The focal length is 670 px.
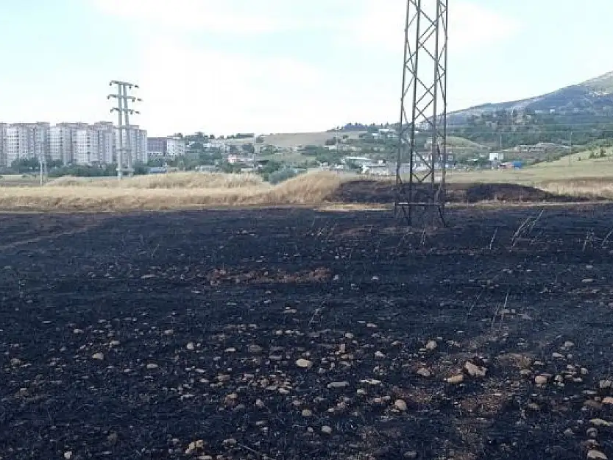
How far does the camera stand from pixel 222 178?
42.6m

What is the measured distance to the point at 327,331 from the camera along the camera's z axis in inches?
321

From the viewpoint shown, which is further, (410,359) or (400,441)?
(410,359)

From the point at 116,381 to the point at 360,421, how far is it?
2500mm

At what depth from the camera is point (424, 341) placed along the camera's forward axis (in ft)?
25.2

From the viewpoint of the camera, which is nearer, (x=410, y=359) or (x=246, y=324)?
(x=410, y=359)

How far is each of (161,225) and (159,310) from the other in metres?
12.8

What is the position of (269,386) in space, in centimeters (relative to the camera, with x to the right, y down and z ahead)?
(-34, 145, 628)

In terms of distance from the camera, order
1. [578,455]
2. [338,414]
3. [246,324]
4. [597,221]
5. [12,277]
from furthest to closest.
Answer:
1. [597,221]
2. [12,277]
3. [246,324]
4. [338,414]
5. [578,455]

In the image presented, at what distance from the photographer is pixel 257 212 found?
26.6 meters

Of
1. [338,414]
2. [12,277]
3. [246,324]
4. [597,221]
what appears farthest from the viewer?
[597,221]

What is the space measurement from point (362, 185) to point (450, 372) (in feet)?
96.0

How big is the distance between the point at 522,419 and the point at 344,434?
1.48 meters

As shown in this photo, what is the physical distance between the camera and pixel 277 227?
20.6 metres

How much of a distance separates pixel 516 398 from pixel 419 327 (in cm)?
249

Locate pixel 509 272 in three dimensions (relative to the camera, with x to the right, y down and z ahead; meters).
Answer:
(3.66, 0.77, 11.96)

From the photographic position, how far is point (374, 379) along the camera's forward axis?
6.41m

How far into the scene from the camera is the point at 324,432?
205 inches

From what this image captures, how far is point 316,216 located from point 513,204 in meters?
9.77

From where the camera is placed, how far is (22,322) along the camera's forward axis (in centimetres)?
889

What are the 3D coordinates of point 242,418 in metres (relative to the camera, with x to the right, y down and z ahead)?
(-0.52, 1.53, 5.50)

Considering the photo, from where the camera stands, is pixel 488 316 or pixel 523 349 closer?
pixel 523 349

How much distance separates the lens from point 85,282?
1176 centimetres
